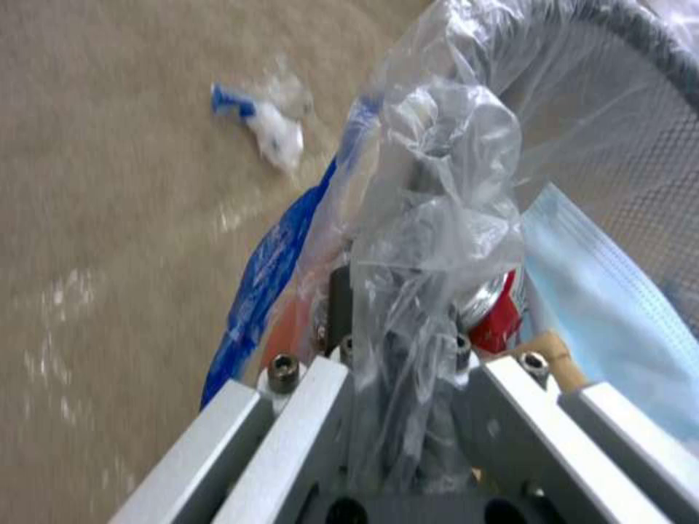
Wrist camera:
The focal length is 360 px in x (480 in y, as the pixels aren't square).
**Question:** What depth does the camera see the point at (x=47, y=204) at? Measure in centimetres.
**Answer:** 42.7 centimetres.

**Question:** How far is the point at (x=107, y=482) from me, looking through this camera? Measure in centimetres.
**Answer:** 32.7 centimetres.

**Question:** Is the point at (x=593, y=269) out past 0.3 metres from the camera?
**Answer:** No.

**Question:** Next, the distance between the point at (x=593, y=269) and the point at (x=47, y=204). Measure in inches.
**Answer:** 21.4 inches.

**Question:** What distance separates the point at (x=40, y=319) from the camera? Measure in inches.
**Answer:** 14.4 inches.

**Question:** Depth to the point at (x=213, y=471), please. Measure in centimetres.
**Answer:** 6.3 centimetres.

